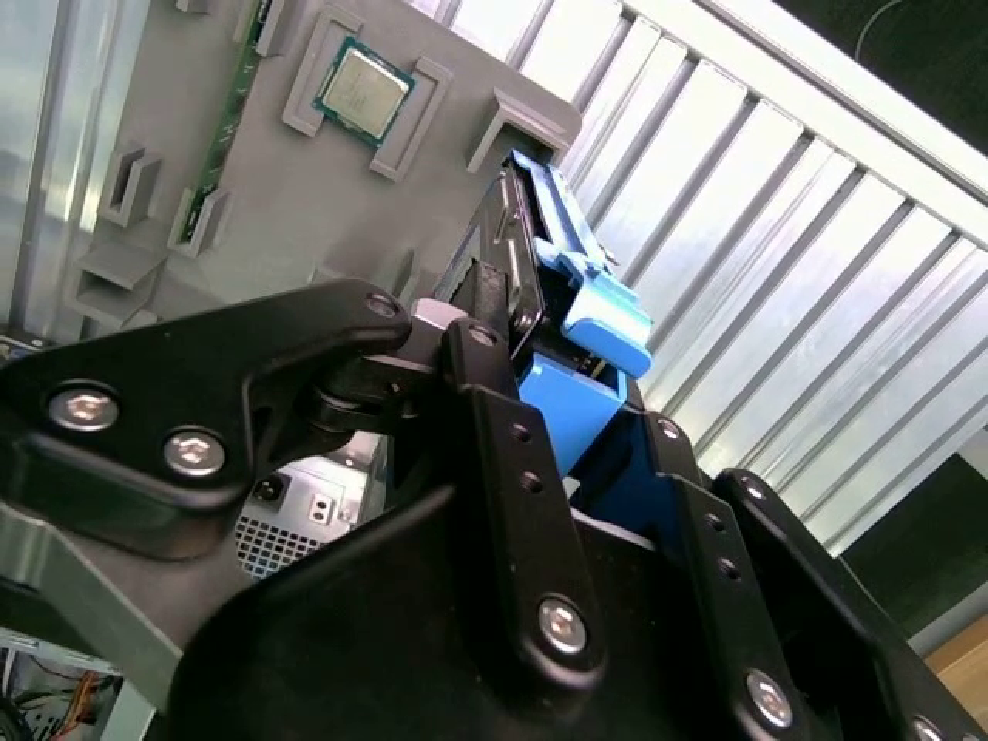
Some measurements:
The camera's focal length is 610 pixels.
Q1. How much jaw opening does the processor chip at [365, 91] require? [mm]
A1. around 36 mm

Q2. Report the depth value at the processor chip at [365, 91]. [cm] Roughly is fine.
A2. around 29 cm

